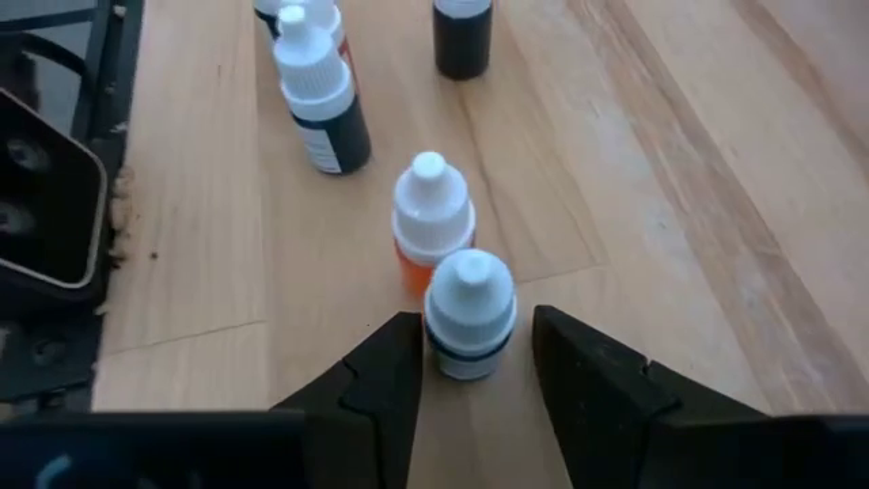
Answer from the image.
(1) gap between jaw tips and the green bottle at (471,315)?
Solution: It measures 30 millimetres.
